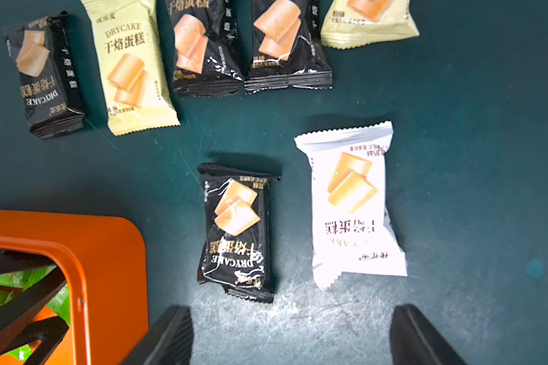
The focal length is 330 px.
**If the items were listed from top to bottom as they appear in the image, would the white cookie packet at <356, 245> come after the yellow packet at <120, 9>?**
yes

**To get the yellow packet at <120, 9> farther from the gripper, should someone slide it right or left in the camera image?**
left

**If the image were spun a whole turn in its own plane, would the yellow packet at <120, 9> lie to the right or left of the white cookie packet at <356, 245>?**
left

